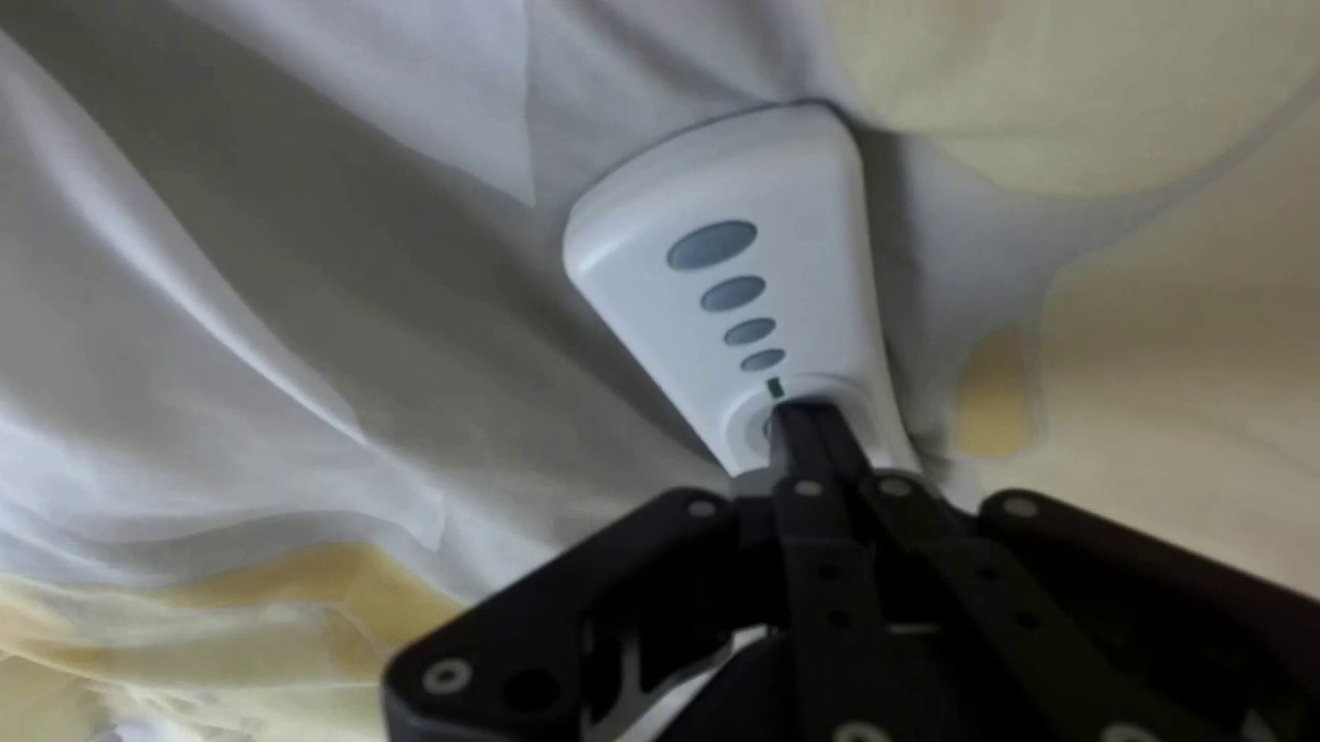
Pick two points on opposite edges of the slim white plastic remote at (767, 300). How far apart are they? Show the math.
True size: about 5.1 cm
Edge pixels: (613, 329), (873, 281)
Size in the image = sqrt((873 - 613)^2 + (329 - 281)^2) = 264 px
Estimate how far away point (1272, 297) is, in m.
0.15
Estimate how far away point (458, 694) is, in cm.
8.2
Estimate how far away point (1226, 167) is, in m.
0.13
